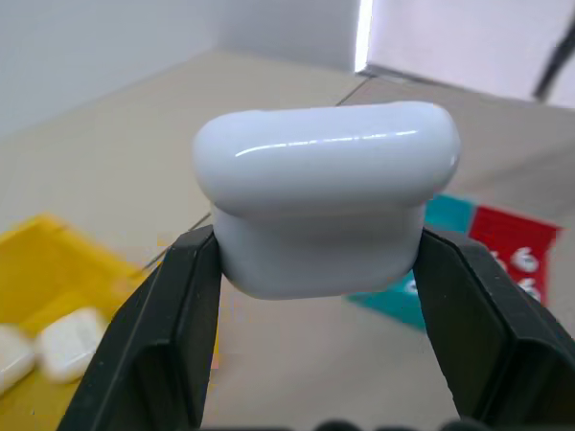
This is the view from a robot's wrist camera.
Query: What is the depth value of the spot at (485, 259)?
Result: 0.075 m
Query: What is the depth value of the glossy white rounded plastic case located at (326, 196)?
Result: 0.073 m
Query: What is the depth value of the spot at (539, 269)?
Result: 0.332 m
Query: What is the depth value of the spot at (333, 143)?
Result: 0.072 m
